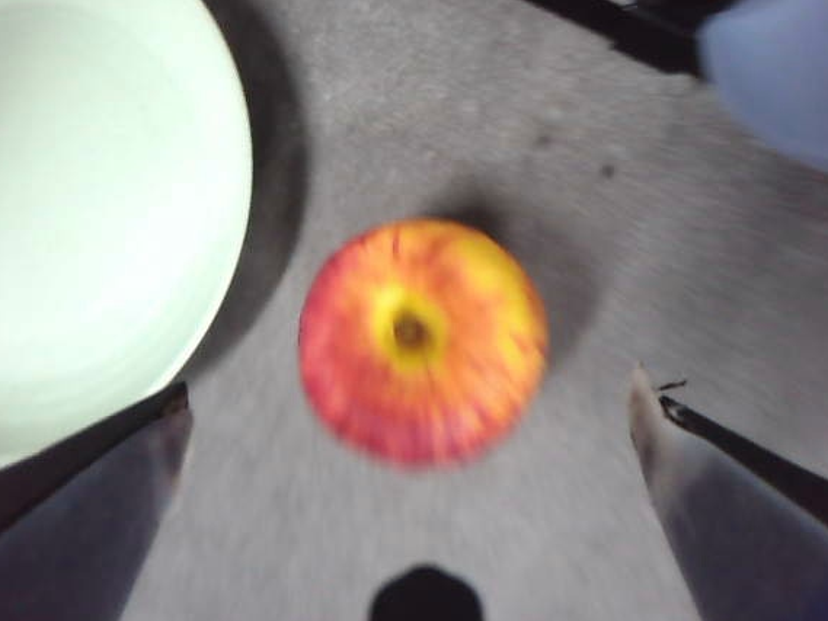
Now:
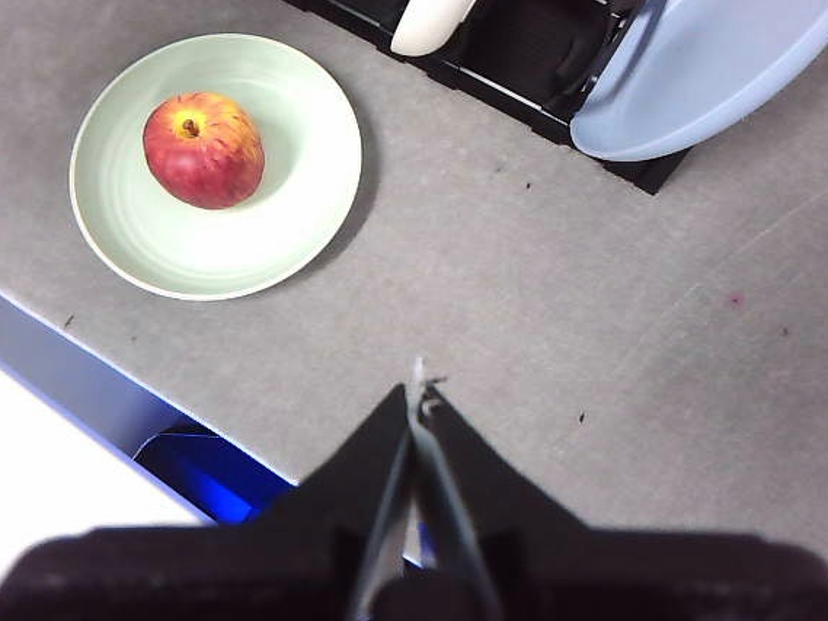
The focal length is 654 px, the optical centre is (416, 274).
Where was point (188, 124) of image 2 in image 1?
out of view
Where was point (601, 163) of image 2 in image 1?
hidden
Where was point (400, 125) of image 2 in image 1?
[343, 61]
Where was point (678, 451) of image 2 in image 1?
out of view
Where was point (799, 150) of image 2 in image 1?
out of view
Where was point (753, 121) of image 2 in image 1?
out of view
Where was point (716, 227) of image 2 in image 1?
out of view
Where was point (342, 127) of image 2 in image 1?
[218, 83]
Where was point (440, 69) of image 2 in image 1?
out of view
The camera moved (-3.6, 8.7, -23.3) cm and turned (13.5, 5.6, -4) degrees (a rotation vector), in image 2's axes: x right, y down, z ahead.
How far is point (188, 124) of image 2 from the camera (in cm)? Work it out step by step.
Same point in image 1: out of view, so can't triangulate
Estimated depth ≈ 40.9 cm
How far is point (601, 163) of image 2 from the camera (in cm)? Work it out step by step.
Same point in image 1: hidden, so can't triangulate
Estimated depth ≈ 47.0 cm
